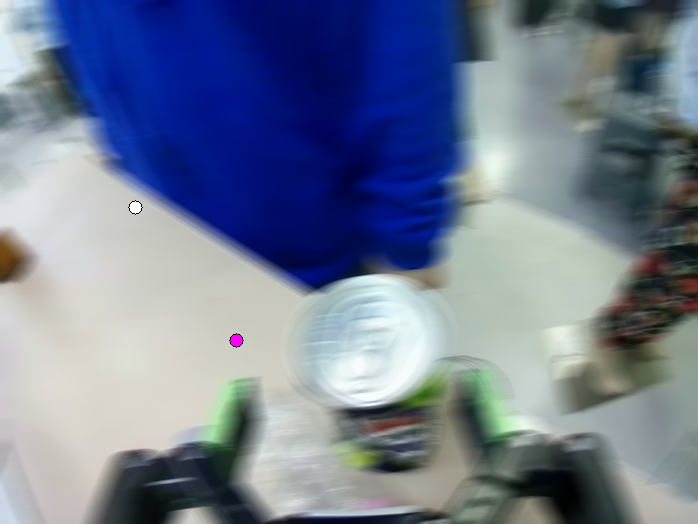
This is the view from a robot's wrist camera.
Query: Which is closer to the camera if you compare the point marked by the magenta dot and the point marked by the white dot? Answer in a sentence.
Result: Pretty sure it's the point marked by the magenta dot.
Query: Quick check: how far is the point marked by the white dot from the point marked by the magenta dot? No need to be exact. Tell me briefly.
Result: approx 24 cm
